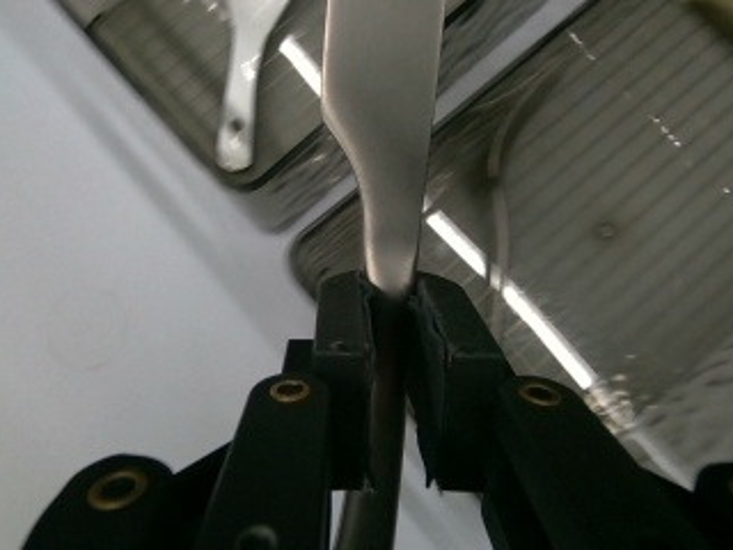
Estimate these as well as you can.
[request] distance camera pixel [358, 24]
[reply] 0.088 m
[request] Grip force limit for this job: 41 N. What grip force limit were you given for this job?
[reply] 41 N
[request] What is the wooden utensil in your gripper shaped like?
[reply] It's metal, not wooden; knife-like
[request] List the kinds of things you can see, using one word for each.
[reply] Gripper, utensils, trays, table
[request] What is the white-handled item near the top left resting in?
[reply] A clear grey tray
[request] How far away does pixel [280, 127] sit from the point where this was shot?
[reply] 0.244 m
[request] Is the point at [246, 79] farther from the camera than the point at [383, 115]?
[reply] yep
